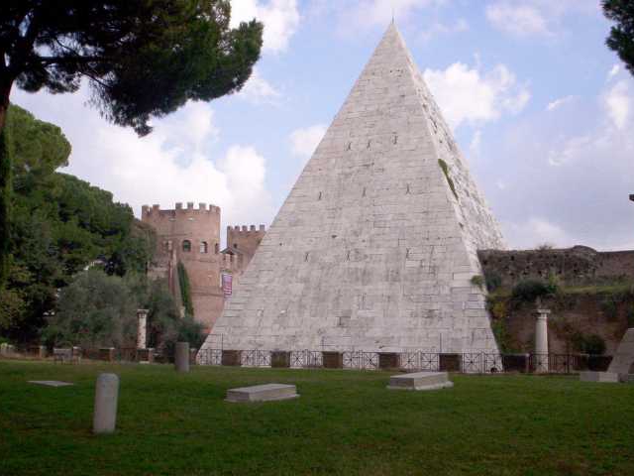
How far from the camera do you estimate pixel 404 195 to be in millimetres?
18942

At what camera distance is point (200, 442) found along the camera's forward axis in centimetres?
565

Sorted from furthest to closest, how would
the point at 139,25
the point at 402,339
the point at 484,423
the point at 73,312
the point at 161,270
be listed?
the point at 161,270 → the point at 73,312 → the point at 402,339 → the point at 139,25 → the point at 484,423

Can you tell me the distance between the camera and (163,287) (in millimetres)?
32113

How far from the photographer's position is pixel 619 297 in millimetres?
16799

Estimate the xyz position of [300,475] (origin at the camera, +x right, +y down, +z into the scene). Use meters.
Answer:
(-0.11, 1.56, 4.85)

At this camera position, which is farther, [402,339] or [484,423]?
[402,339]

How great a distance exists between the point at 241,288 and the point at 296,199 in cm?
295

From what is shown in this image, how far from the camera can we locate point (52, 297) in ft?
90.0

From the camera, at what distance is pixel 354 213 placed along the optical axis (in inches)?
758

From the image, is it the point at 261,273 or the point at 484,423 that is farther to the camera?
the point at 261,273

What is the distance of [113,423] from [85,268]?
2671cm

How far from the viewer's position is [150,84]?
1238cm

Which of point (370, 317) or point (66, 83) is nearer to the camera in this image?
point (66, 83)

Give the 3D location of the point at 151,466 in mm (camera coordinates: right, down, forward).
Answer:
(-1113, 1531, 4917)

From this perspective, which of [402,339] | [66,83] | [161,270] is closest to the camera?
[66,83]

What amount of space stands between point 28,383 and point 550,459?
6.33 metres

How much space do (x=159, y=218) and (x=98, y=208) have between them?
1450cm

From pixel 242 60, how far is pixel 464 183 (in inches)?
371

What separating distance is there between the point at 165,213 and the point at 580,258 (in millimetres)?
33591

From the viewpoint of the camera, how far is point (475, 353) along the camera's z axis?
16.1 metres

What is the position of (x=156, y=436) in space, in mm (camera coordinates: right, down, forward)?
(-1286, 1587, 5858)

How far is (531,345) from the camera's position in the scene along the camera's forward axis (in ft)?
55.1
